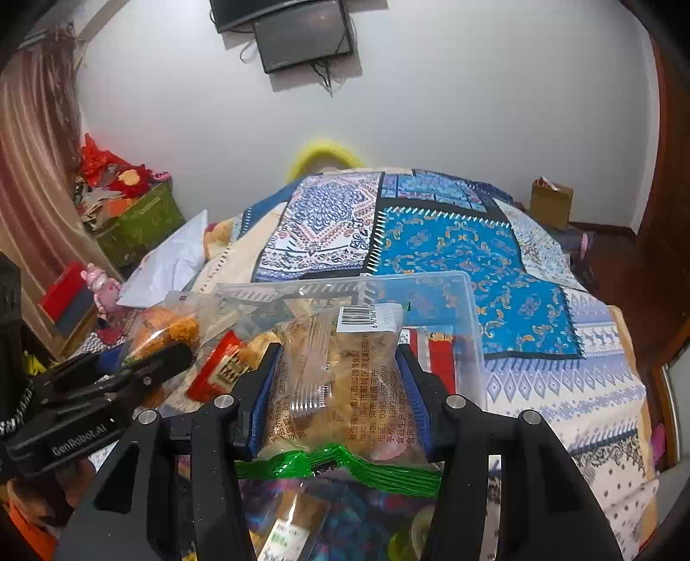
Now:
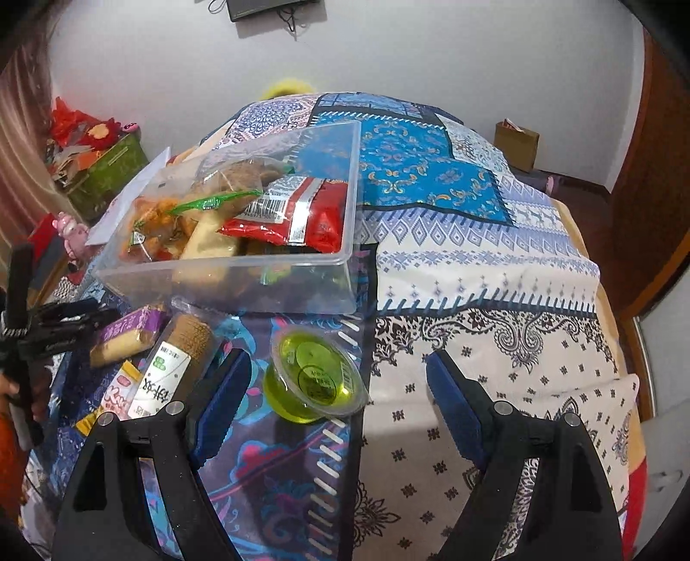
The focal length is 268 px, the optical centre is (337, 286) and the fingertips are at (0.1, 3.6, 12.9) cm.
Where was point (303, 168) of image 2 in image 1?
[386, 296]
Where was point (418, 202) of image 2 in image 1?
[508, 351]
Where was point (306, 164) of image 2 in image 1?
[388, 291]
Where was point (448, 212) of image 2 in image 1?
[533, 357]
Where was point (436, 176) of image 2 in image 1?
[519, 308]
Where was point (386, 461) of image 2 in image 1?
out of view
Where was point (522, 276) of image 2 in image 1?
[589, 425]
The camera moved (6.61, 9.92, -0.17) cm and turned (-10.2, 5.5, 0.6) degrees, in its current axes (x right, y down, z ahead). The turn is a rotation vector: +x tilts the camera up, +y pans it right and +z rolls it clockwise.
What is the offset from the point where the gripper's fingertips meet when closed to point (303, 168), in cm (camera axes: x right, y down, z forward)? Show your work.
Same point in image 1: (386, 296)
Lens distortion: too large to triangulate
Depth by eye: about 29.4 cm
Right of the camera: about -4.0 cm
Down from the camera: about -14.0 cm
Offset = (right, down, depth) - fingertips = (-4.0, -14.0, 29.4) - (0.1, 3.6, 12.9) = (-4.1, -17.6, 16.5) cm
Would closing now pinch that exact spot? no
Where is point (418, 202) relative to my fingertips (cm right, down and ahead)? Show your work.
Same point in image 1: (508, 351)
Lens distortion: too large to triangulate
Depth by eye: about 23.7 cm
Right of the camera: about 7.7 cm
Down from the camera: about -7.9 cm
Offset = (right, down, depth) - fingertips = (7.7, -7.9, 23.7) - (0.1, 3.6, 12.9) = (7.6, -11.5, 10.8) cm
Would closing now pinch that exact spot? no
